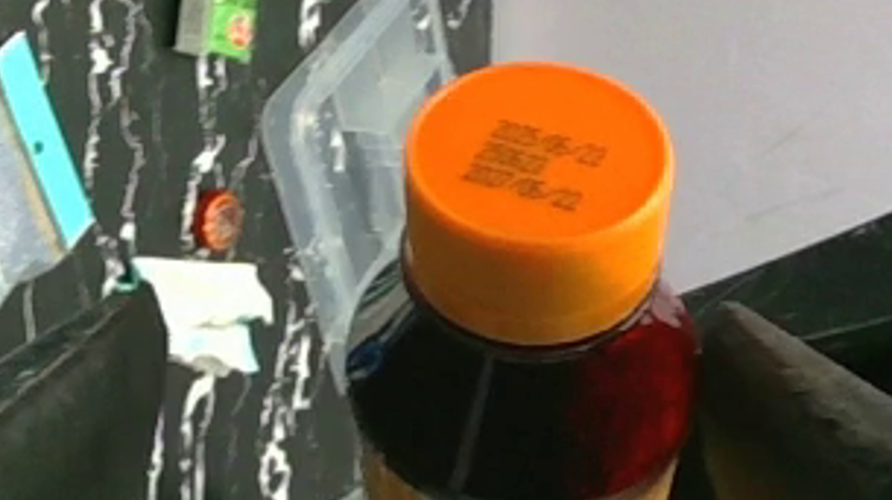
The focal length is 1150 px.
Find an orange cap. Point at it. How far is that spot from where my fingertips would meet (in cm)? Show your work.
Where the fingertips would meet: at (424, 320), depth ≈ 14.9 cm
Orange cap: at (539, 165), depth ≈ 11.8 cm
Forward = object depth - fingertip depth = 11.8 - 14.9 = -3.1 cm
Right of the fingertips ≈ 1.2 cm
Down from the fingertips ≈ -2.0 cm
Total distance = √(forward² + right² + down²) = √((-3.1)² + 1.2² + (-2.0)²) = 3.9 cm
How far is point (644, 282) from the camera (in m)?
0.125
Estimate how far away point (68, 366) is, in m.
0.113
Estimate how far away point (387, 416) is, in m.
0.136
